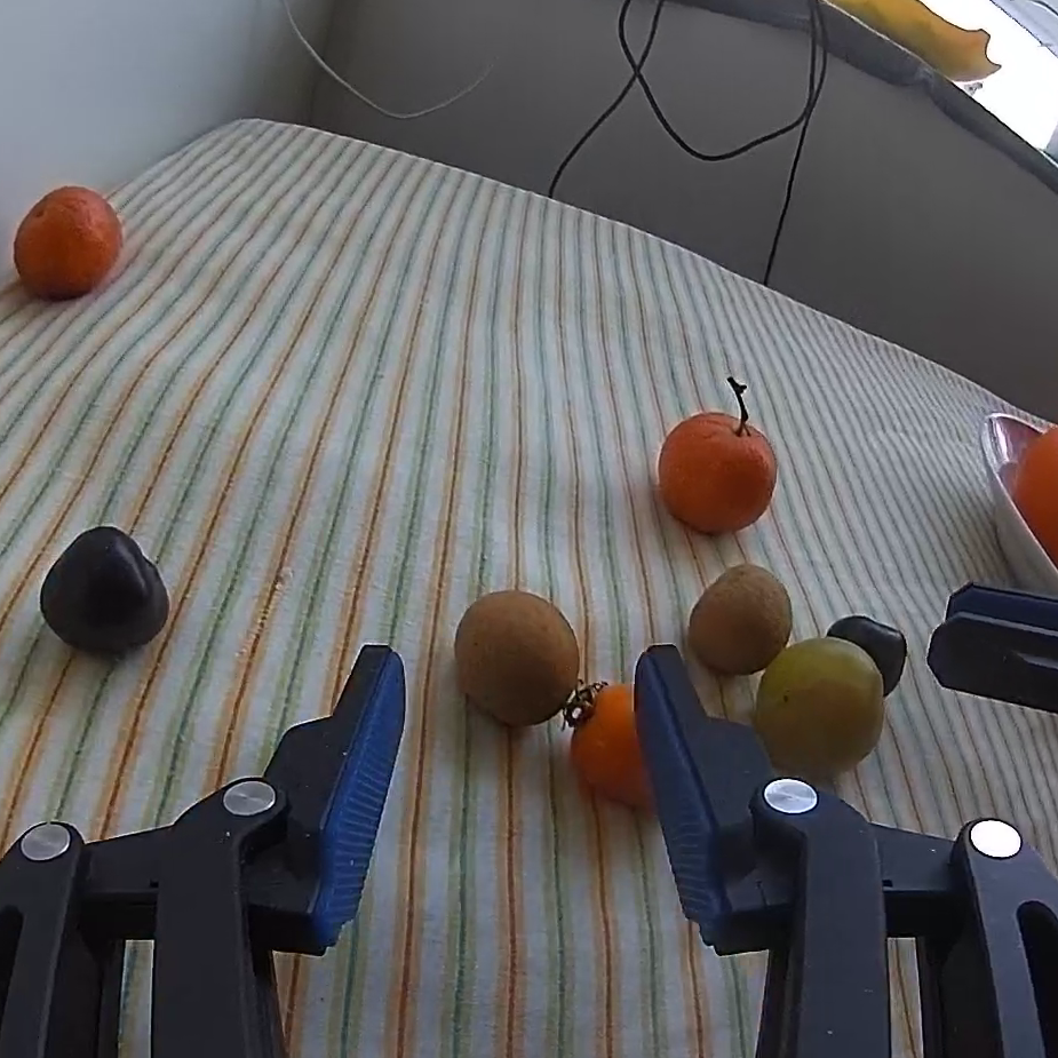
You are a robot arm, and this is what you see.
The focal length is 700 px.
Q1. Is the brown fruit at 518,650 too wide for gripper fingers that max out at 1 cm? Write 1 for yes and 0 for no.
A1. 1

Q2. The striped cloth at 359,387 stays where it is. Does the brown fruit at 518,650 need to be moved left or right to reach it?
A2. left

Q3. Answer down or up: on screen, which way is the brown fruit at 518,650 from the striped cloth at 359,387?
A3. down

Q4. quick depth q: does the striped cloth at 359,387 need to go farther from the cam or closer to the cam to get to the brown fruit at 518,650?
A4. closer

